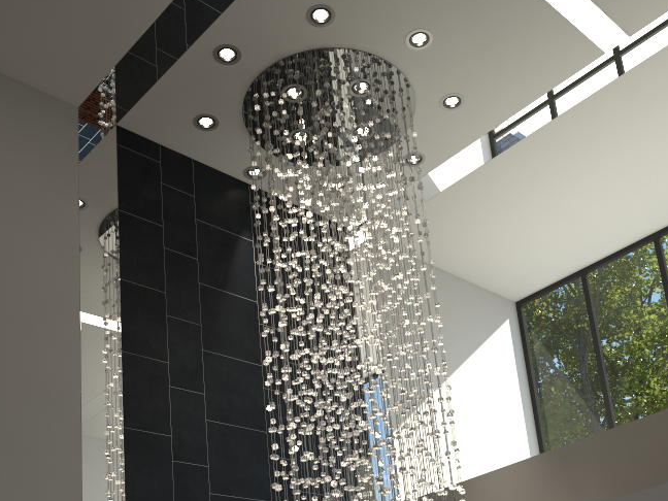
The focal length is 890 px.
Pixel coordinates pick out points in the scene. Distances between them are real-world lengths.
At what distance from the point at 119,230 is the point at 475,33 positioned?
286 centimetres

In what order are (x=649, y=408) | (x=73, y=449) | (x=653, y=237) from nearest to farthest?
(x=73, y=449) → (x=649, y=408) → (x=653, y=237)

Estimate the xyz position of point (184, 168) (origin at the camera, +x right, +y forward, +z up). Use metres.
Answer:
(-1.17, 7.48, 0.60)

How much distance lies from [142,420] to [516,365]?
15.9 ft

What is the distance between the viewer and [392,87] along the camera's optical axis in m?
7.05

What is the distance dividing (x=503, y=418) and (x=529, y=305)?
1.54 metres

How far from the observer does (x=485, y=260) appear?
367 inches

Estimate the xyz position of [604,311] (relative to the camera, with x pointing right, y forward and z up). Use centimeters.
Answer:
(282, 926, -61)

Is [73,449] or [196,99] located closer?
[73,449]

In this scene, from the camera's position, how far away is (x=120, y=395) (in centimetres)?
607

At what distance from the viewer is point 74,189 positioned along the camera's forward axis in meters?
6.65

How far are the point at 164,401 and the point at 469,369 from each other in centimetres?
374

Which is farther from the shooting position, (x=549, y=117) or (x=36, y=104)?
(x=549, y=117)

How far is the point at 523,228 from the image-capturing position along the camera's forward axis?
885 centimetres

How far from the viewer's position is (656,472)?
5.76 m

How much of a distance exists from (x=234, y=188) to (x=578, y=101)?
112 inches

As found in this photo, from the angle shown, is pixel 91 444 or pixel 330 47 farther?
pixel 330 47

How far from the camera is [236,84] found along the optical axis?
6.93m

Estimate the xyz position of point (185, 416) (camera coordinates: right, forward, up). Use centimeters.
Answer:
(-107, 634, -117)

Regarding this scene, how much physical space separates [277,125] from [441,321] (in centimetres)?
277

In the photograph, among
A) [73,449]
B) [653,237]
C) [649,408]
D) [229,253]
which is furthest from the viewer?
[653,237]

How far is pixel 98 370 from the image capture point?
6057 mm

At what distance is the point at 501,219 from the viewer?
28.5 ft
